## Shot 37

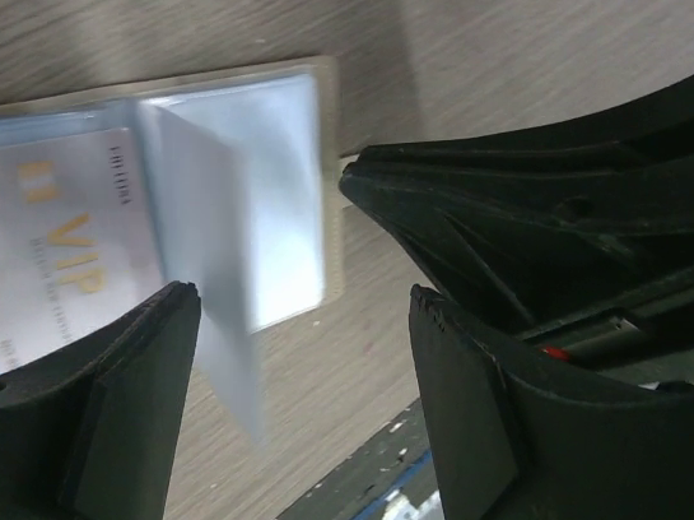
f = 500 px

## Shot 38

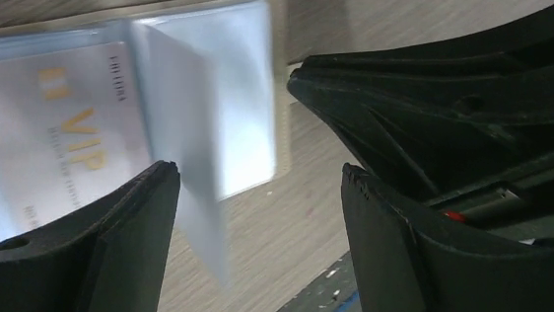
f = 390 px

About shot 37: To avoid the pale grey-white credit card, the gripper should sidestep right.
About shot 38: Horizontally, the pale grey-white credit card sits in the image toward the left.
